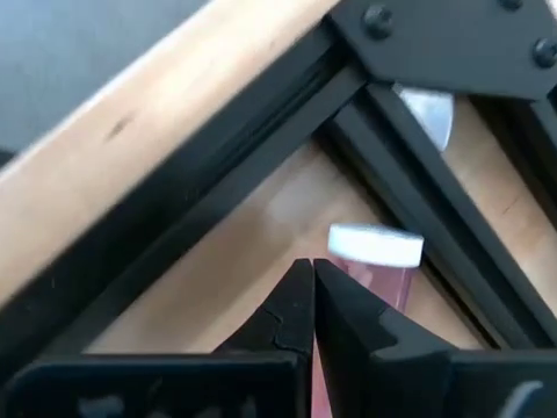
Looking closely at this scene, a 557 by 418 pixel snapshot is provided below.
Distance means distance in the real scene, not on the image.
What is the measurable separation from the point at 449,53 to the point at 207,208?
0.256 feet

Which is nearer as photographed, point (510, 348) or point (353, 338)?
point (353, 338)

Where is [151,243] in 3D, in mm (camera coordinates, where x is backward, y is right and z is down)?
(-88, -30, 8)

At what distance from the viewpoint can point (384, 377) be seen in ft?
0.174

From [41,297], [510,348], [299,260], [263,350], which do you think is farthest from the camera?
[510,348]

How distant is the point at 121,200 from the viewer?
0.280ft

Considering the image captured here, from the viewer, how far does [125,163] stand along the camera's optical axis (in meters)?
0.102

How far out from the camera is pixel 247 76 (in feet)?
0.360

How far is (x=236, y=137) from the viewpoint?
90 mm

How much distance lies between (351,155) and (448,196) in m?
0.032

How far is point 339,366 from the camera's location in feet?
0.250

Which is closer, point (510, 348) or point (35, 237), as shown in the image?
point (35, 237)

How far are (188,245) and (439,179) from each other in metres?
0.073

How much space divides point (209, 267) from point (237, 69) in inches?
2.31

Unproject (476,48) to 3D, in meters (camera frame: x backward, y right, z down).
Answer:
(-0.105, 0.056, -0.045)

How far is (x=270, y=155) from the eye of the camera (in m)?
0.094

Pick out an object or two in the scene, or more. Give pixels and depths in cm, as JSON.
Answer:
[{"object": "pink bottle", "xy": [373, 261], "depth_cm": 10.9}]

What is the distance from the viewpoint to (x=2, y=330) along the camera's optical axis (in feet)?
0.261
